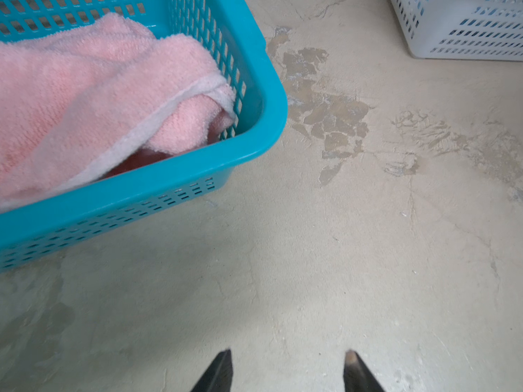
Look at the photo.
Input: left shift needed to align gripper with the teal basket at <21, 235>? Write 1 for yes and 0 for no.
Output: 1
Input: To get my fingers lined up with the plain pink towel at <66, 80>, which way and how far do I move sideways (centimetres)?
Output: 12.9cm left
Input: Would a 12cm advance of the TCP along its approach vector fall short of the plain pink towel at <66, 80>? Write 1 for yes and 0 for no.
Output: 0
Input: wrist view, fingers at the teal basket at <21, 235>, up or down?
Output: up
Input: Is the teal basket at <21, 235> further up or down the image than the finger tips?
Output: up
